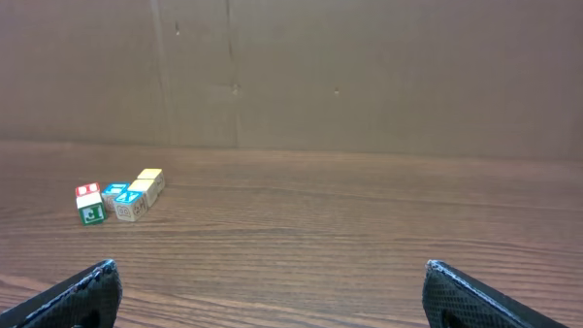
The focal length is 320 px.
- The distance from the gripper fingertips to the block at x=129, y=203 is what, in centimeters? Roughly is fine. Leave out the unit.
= 38
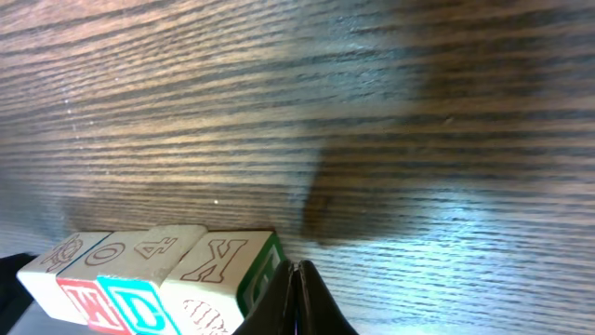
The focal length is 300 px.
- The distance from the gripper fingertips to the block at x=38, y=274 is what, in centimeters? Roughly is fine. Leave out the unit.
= 11
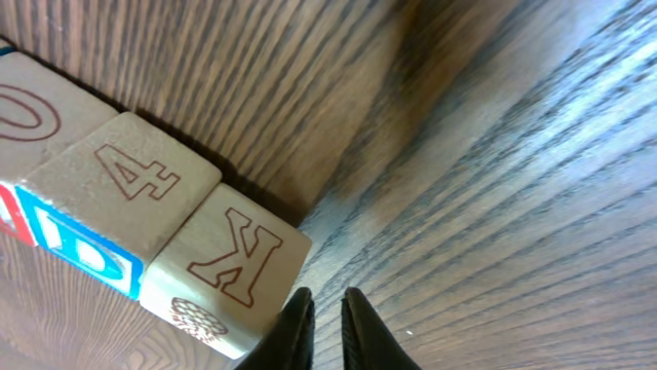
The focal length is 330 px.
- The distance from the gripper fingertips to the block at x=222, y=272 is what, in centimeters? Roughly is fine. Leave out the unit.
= 3
